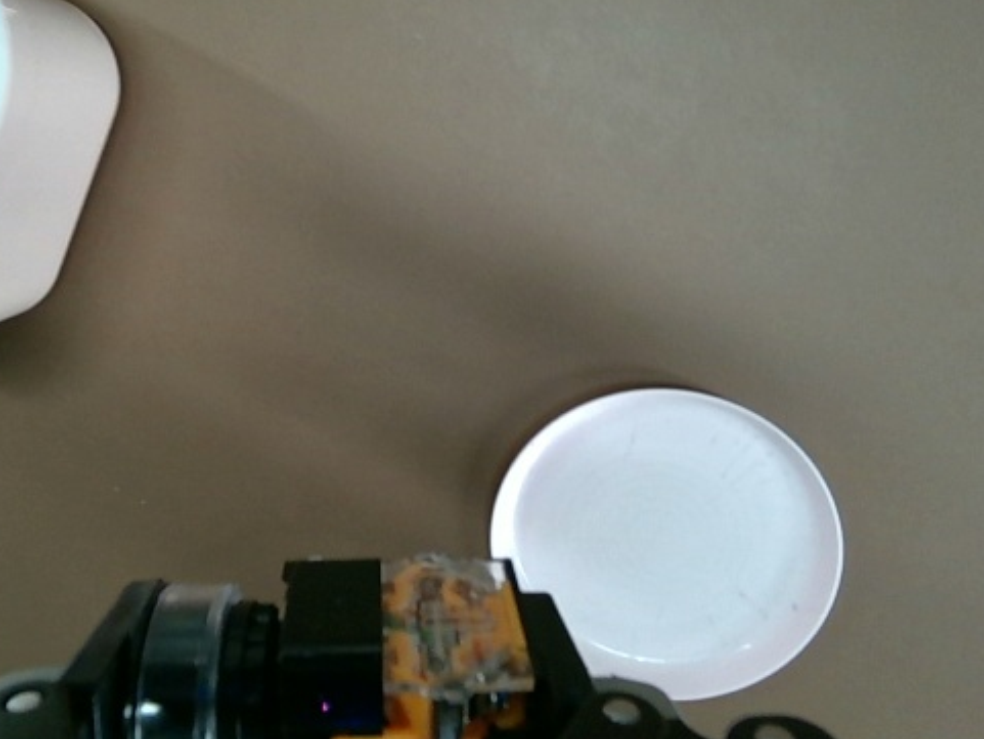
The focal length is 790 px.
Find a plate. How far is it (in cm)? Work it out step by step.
Position in the image: (674, 525)
Opposite edges: (573, 410), (782, 666)
Size in pixels = √((782 - 573)² + (666 - 410)²) = 330 px
Actual size ≈ 18.4 cm
Distance = focal length · actual size / size in pixels = 790 · 18.4 / 330 = 44.0 cm
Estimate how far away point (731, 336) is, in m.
0.421
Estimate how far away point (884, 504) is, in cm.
42.1
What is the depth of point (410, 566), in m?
0.150
